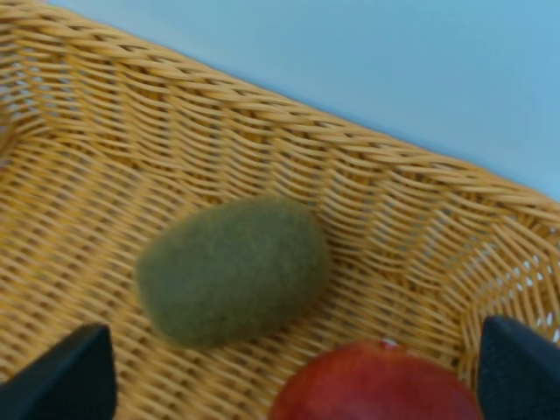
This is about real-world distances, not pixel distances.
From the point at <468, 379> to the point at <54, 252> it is 19.1 centimetres.
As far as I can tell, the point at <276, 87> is 23.1 centimetres from the camera.
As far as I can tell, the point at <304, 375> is 18.2 centimetres from the camera.
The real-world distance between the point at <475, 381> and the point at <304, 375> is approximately 8.1 centimetres.
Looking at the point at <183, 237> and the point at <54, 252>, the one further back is the point at <54, 252>.
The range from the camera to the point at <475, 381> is 21.7 centimetres.
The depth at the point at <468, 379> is 22.2 centimetres.
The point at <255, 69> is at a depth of 22.9 centimetres.
